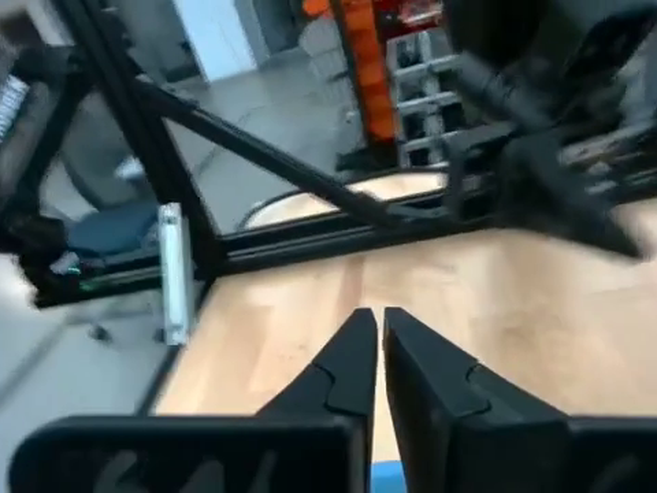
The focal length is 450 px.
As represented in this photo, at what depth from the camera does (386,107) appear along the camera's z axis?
2307mm

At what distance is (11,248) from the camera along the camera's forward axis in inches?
21.31

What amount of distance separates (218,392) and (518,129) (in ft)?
1.00

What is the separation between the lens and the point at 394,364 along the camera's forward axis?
8.9 cm

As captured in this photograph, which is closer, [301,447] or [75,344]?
[301,447]

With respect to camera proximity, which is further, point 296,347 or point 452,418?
point 296,347

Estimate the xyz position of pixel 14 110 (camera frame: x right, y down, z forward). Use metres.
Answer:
(-0.379, -0.164, 0.533)

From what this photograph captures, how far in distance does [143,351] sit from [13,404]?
1.887 feet

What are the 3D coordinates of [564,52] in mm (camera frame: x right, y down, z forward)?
(125, -103, 232)

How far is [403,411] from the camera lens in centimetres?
8.4

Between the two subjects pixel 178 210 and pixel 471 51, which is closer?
pixel 471 51

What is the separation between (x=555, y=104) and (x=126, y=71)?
365mm

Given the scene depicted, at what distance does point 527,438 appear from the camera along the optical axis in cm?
4.1

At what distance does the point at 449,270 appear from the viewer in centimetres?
41.8

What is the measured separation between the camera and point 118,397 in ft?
5.59

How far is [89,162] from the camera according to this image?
1.98 m

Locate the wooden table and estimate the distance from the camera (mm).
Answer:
(550, 315), 337 mm

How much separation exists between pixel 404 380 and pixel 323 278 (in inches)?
15.28
